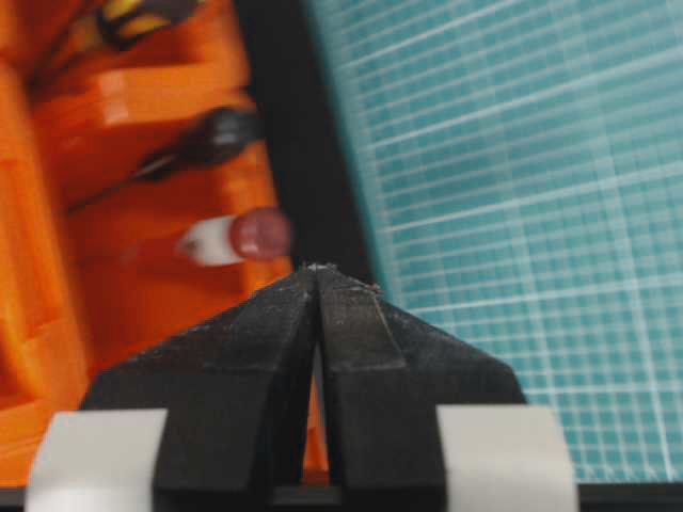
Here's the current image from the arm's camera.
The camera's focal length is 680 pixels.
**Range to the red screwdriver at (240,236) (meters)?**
The red screwdriver at (240,236) sits about 0.229 m away.

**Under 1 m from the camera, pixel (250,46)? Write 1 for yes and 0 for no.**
1

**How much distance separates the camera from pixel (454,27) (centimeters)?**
I'd say 36.6 cm.

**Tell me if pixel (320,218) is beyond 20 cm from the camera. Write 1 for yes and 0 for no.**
1

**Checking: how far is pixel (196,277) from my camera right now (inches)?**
About 12.0 in from the camera.

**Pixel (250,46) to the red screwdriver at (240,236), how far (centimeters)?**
Somewhere around 24.8 cm.

